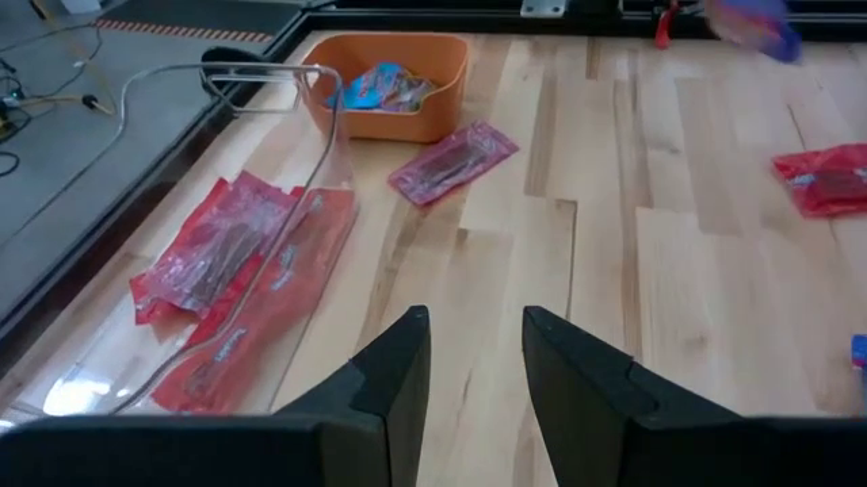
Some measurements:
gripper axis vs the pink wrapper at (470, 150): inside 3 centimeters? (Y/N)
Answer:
Y
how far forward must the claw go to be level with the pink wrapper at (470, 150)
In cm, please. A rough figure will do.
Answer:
The remaining forward travel before the fingers are even with the pink wrapper at (470, 150) is 30 centimeters.
